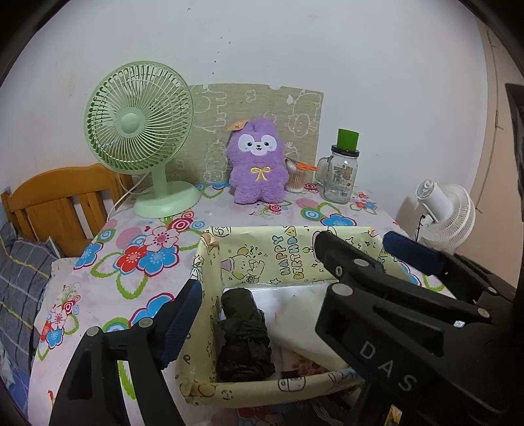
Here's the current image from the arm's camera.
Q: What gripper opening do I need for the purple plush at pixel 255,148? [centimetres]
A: 12 centimetres
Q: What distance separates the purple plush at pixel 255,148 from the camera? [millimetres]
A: 430 millimetres
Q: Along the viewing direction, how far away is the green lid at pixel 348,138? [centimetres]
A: 41 centimetres
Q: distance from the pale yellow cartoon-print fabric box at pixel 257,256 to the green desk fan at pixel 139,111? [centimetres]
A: 29 centimetres
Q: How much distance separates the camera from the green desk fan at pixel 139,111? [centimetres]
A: 24 centimetres
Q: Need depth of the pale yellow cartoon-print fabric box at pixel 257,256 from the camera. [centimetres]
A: 22 centimetres
